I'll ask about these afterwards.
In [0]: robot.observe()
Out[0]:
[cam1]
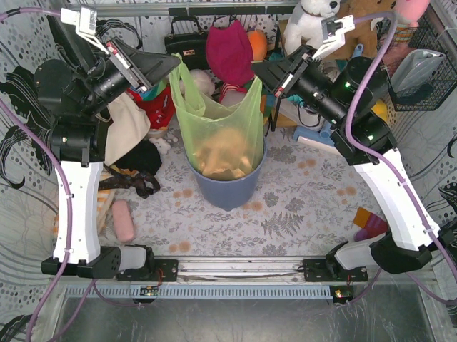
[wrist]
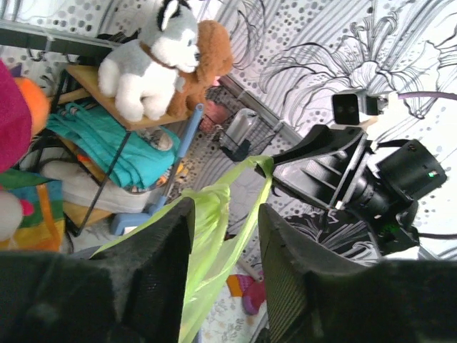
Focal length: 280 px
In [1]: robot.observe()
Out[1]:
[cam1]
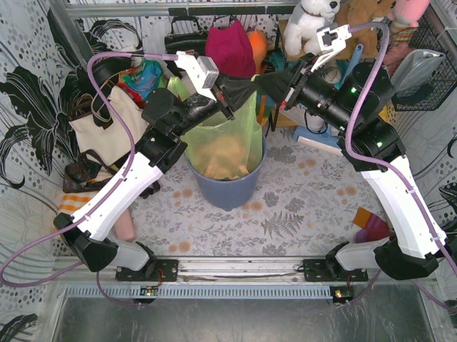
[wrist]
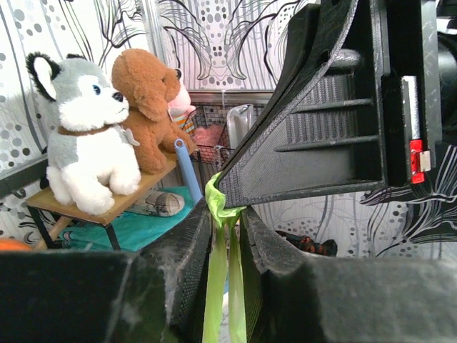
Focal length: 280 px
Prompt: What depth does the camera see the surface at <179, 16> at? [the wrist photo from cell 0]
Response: 48.9 centimetres

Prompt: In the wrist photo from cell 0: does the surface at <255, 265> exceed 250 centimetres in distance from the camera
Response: no

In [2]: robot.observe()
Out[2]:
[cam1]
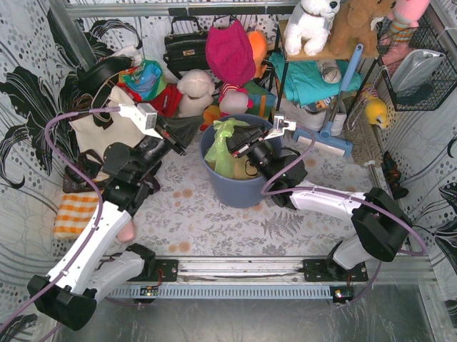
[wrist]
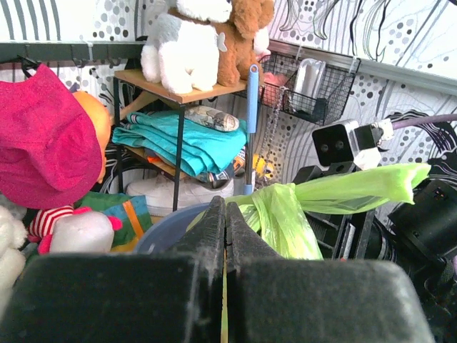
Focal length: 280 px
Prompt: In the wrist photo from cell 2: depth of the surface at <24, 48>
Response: 44.3 centimetres

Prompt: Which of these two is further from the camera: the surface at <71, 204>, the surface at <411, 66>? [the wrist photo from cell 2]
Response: the surface at <411, 66>

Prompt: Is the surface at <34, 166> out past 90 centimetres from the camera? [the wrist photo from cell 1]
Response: no

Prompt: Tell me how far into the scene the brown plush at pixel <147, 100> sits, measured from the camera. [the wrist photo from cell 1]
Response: 48.3 centimetres

